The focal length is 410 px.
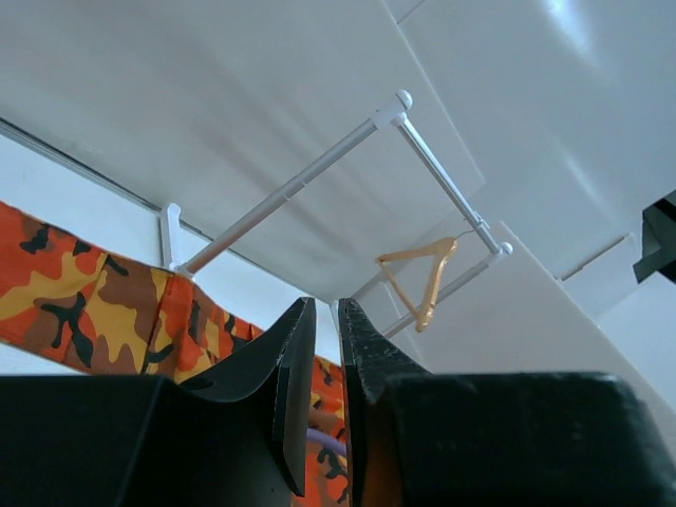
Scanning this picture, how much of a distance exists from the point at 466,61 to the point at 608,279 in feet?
4.473

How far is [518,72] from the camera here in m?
0.883

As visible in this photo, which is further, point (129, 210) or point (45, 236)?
point (129, 210)

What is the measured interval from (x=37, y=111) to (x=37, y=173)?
10.5 cm

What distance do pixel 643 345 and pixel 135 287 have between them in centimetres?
187.3

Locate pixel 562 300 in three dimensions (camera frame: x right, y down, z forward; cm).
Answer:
(49.3, 9.1, 91.3)

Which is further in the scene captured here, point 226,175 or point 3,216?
point 226,175

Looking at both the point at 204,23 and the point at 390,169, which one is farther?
the point at 390,169

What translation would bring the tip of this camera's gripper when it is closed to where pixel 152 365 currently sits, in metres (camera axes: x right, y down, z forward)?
(-0.251, 0.129, 0.411)

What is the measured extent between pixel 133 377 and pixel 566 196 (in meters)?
1.439

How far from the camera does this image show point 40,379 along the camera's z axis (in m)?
0.034

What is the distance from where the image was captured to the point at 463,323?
1.027 meters

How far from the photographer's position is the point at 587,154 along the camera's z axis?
3.783 ft

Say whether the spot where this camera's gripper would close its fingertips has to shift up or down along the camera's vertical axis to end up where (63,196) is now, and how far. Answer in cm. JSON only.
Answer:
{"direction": "up", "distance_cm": 11.2}

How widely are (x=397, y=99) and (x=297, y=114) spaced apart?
272 millimetres

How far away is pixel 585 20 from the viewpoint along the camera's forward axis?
84.7 centimetres

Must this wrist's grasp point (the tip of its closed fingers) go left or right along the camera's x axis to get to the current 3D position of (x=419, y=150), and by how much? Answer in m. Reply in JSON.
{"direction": "right", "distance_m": 0.129}

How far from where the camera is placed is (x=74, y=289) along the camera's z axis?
534 mm

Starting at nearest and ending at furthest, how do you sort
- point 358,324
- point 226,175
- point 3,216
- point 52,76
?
point 358,324 < point 3,216 < point 52,76 < point 226,175

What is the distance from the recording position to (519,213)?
1249 millimetres

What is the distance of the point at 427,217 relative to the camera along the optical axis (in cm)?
112.3

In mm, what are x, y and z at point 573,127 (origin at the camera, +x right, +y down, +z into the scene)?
(598, -341, 1055)

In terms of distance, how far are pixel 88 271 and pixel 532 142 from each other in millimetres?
1016

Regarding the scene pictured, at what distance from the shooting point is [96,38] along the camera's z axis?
59.2 centimetres

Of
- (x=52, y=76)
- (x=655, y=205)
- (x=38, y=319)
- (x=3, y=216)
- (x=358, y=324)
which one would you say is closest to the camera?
(x=358, y=324)

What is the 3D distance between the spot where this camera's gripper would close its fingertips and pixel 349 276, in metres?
1.044

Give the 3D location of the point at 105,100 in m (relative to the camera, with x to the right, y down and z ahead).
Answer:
(-0.377, -0.254, 0.654)
